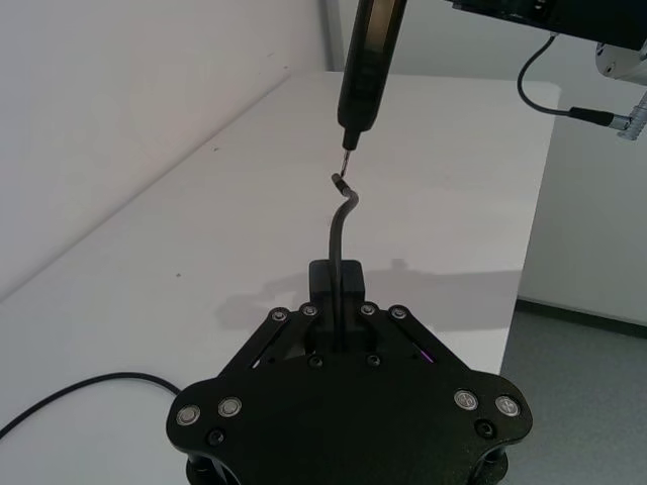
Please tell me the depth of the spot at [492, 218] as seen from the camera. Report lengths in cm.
about 43.0 cm
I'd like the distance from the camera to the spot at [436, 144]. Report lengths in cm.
about 55.5 cm
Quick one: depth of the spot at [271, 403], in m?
about 0.098 m
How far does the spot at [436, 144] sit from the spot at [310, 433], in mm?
about 524 mm
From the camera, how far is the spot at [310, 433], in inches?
about 3.6 in
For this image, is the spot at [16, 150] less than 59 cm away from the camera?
yes
